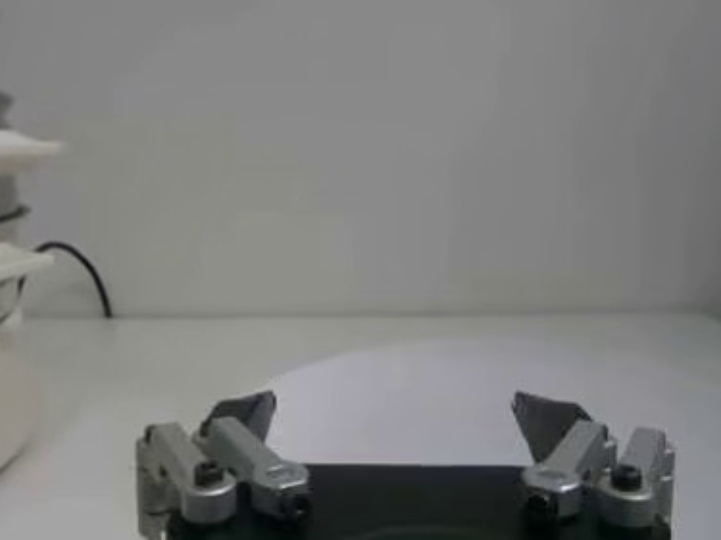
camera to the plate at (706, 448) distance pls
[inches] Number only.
14

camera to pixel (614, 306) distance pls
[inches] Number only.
25

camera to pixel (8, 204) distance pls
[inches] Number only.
14

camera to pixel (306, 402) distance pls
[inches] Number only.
16

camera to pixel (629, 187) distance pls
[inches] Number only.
24

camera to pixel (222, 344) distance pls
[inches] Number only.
23

